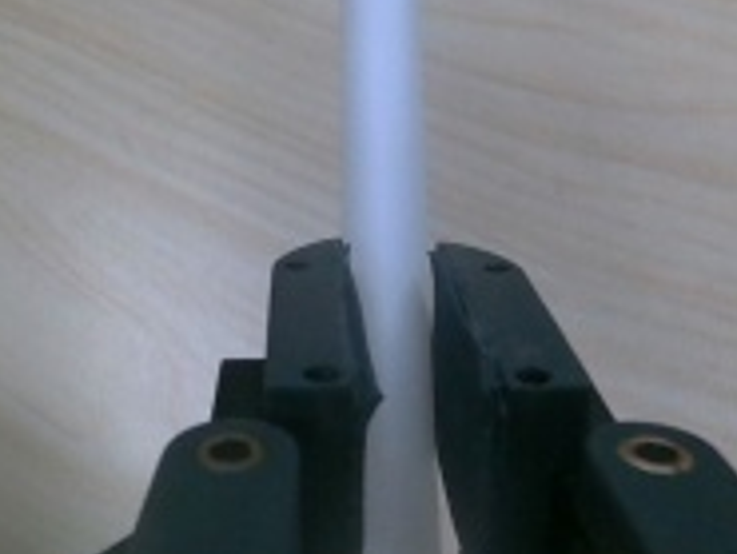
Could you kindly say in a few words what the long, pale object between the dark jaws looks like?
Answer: A white tube or rod
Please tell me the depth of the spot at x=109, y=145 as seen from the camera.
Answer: Approx. 0.216 metres.
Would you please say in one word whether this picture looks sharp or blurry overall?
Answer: Blurry
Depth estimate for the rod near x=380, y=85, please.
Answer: Approx. 0.111 metres.
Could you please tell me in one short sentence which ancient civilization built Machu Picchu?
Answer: Machu Picchu was built by the Inca.
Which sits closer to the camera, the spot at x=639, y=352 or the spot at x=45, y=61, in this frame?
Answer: The spot at x=639, y=352.
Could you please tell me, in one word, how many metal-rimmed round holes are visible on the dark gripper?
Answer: Two
